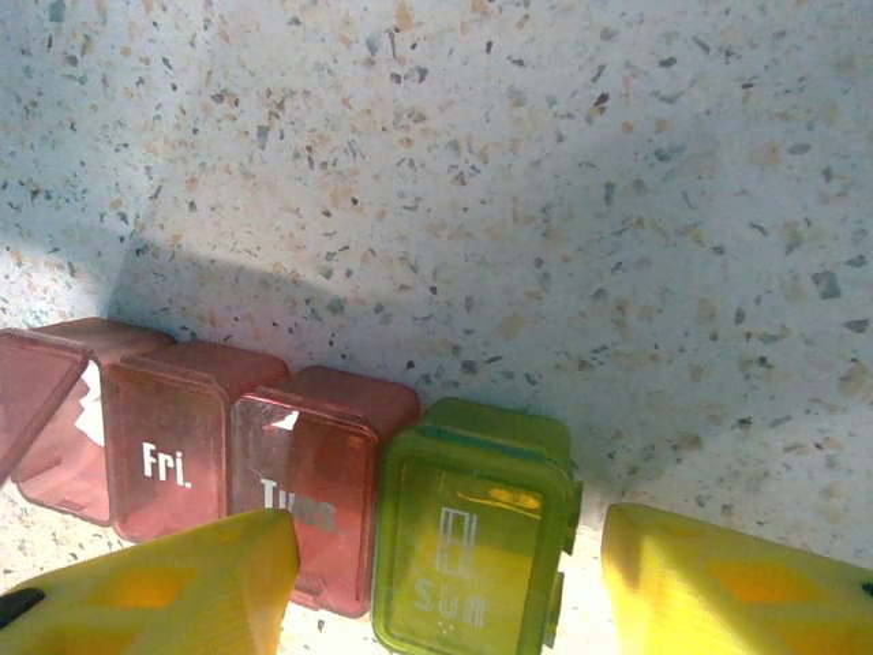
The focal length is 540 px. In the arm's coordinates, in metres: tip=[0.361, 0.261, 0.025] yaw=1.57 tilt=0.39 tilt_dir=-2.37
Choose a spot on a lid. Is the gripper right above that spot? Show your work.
Lid: at (41, 365)
Going straight down, the gripper lands at: (446, 531)
Error right in the image ≈ -0.082 m
Error up in the image ≈ 0.027 m
Image right, in the arm's axes = (cos(yaw), sin(yaw)) = (cos(1.57), sin(1.57)) = (0.001, 1.000)
Image up, in the arm's axes = (-sin(yaw), cos(yaw)) = (-1.000, 0.001)
Move = error right × image right + error up × image up = -0.082 × (0.001, 1.000) + 0.027 × (-1.000, 0.001) = (-0.027, -0.082) m
New position = tip + move = (0.361, 0.261) + (-0.027, -0.082) = (0.334, 0.179) m
Distance to move = √((-0.027)² + (-0.082)²) = 0.086 m
Lined up (within 0.02 m)? 0.086 ≥ 0.02, so no
